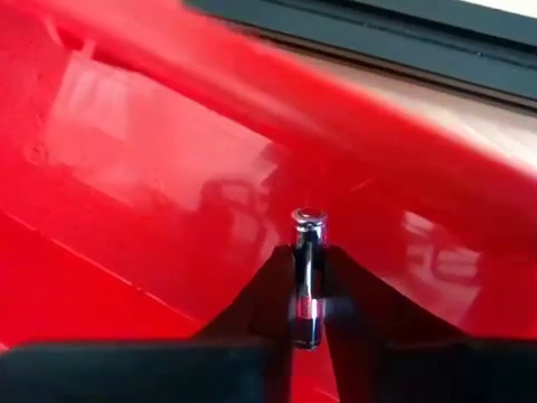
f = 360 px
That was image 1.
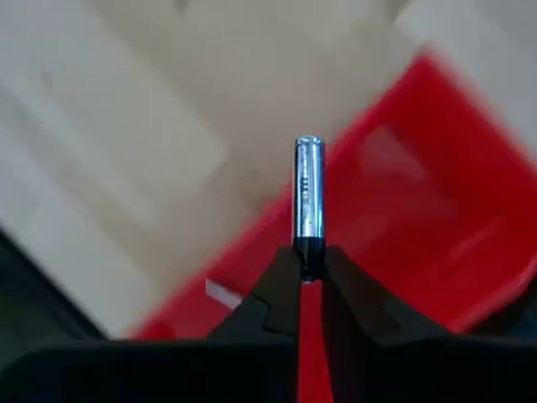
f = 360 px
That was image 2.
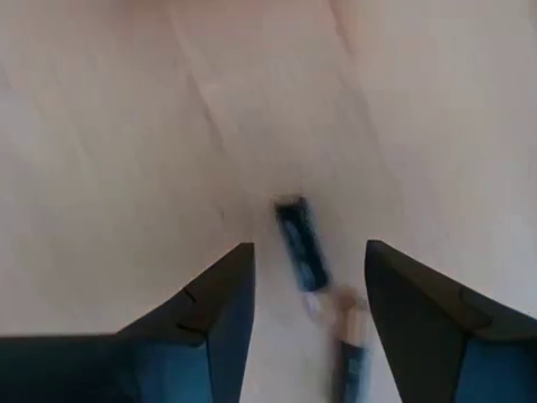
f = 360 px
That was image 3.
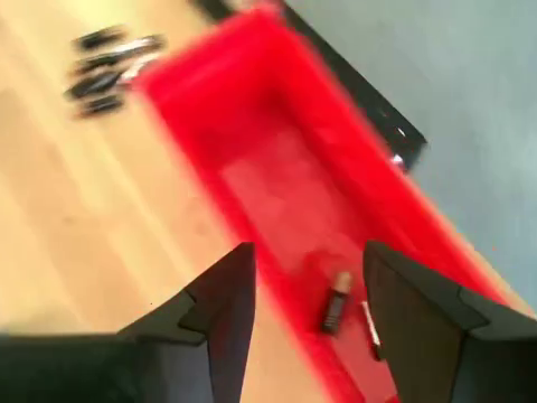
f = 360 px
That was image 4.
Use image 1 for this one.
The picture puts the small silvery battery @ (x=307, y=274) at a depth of 9.8 centimetres.
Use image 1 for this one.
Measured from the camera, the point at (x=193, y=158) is 13.1 centimetres away.
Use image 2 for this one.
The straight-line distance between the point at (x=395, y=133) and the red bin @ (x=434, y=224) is 7.1 centimetres.
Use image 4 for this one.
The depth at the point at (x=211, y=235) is 31.1 centimetres.
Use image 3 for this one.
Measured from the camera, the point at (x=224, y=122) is 11.6 centimetres away.
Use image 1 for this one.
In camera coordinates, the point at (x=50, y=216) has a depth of 14.7 centimetres.
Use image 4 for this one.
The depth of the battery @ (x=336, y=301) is 27.7 centimetres.
